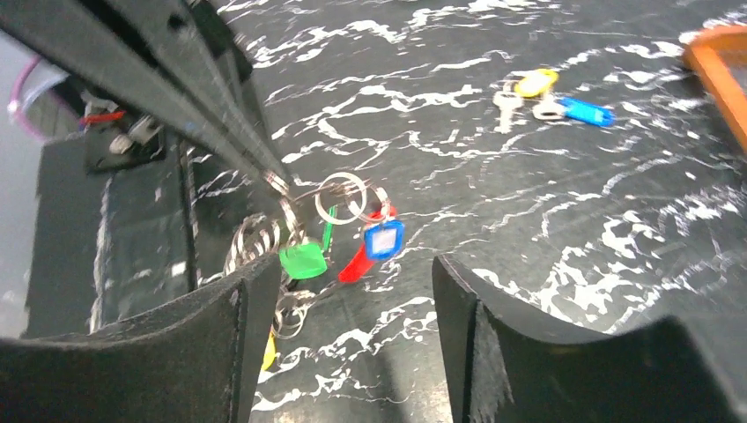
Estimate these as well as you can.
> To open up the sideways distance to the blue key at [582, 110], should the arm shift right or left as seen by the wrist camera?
left
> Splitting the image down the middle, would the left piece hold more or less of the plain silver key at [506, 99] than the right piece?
less
